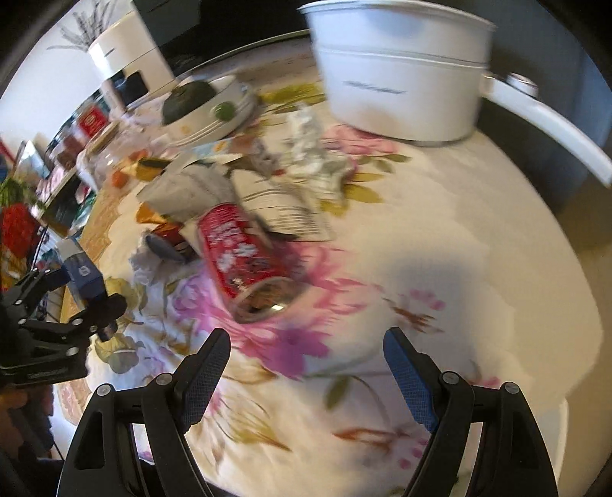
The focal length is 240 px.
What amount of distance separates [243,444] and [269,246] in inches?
5.83

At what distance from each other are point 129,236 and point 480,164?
48.2cm

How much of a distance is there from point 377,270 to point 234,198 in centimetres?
14.7

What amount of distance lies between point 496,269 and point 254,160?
0.25 meters

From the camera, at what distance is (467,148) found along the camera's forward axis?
21.7 centimetres

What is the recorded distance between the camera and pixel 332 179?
0.19 meters

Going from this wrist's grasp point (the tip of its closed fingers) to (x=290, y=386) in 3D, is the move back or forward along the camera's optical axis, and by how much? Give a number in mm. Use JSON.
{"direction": "forward", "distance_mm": 19}

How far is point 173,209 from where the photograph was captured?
17.2cm

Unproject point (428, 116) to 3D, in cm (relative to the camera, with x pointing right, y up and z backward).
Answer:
(12.8, 16.1, -18.6)

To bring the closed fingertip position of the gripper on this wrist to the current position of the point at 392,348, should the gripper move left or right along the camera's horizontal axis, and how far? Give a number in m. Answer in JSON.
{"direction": "right", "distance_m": 0.038}

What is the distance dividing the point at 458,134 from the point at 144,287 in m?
0.41

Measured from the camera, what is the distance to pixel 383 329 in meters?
0.15

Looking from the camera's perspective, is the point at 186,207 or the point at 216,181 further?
the point at 216,181

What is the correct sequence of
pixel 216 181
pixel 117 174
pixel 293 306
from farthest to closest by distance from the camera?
pixel 117 174
pixel 216 181
pixel 293 306

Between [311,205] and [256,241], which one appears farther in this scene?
[311,205]

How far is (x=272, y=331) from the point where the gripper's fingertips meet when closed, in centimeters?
5.0

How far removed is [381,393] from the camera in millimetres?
134

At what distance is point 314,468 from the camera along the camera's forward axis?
0.12 meters

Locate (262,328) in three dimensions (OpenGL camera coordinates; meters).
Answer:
(-0.034, -0.045, -0.172)

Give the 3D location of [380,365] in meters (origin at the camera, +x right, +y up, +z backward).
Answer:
(0.049, -0.064, -0.143)

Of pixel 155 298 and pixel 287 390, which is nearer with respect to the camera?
pixel 287 390

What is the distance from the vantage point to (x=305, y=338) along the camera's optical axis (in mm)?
162

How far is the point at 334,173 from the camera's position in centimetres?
19.6

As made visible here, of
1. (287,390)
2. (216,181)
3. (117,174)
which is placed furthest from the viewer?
(117,174)

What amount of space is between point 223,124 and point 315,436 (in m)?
0.39

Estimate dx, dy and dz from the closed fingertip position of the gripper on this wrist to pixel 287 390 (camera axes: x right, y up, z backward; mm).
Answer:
(-15, -47, -18)

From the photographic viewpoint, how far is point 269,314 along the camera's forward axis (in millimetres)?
172
